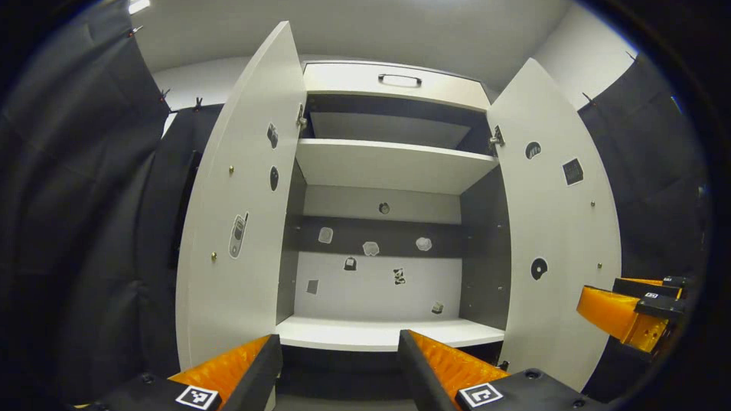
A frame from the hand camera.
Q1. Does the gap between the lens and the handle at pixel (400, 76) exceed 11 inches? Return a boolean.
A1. True

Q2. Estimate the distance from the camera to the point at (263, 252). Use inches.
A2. Approximately 12.3 inches

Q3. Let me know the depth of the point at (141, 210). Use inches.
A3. Approximately 25.2 inches

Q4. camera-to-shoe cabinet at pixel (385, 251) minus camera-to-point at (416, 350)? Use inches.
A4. Approximately 21.9 inches

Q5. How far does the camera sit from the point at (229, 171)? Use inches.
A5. Approximately 8.3 inches

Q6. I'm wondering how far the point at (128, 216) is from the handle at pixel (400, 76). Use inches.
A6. Approximately 41.3 inches

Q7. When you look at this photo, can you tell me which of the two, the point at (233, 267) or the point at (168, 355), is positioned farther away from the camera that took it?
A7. The point at (168, 355)

